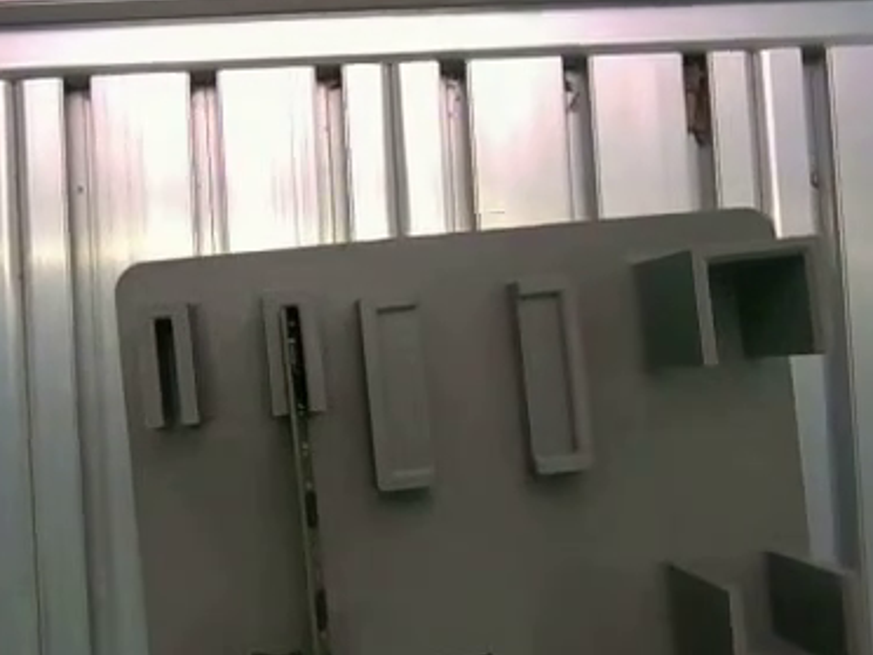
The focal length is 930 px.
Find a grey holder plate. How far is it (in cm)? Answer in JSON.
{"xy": [555, 426], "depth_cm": 27.8}
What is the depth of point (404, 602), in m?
0.282
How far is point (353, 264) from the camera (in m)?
0.284
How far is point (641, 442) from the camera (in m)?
0.287
